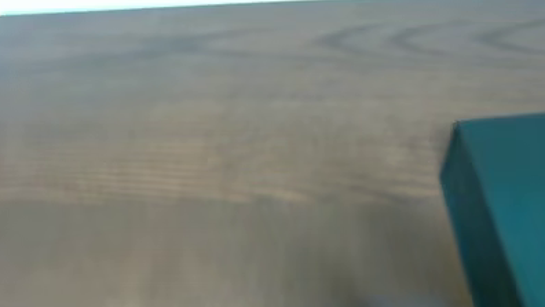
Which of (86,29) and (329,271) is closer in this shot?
(329,271)

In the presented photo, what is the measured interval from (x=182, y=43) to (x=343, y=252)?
380mm

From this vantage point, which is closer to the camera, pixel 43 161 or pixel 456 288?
pixel 456 288

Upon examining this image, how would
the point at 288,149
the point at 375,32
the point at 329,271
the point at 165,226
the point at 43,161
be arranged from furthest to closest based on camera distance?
1. the point at 375,32
2. the point at 43,161
3. the point at 288,149
4. the point at 165,226
5. the point at 329,271

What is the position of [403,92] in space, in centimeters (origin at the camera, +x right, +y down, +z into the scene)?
(15.0, -6.9, 50.9)

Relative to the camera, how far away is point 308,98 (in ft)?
1.716

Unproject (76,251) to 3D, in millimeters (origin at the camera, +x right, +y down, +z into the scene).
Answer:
(-184, 93, 425)

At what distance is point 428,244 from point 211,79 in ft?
1.083

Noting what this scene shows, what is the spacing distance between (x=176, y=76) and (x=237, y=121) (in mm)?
122

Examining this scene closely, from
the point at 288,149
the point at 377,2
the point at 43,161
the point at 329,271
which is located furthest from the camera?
the point at 377,2

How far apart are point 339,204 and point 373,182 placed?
0.139 ft

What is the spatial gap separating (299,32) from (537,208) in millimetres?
400

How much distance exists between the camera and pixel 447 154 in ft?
1.276

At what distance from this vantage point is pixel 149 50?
0.623m

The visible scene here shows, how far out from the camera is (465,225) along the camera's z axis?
1.159 ft

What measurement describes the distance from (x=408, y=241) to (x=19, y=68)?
1.827ft

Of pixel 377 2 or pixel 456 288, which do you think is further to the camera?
pixel 377 2

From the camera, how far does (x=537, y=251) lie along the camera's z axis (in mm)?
272

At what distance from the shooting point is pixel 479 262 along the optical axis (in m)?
0.323

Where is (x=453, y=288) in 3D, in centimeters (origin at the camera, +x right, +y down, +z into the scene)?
(14.9, 11.1, 35.2)

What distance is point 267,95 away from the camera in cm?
53.4

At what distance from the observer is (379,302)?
35.3 centimetres

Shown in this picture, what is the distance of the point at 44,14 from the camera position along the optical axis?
720mm
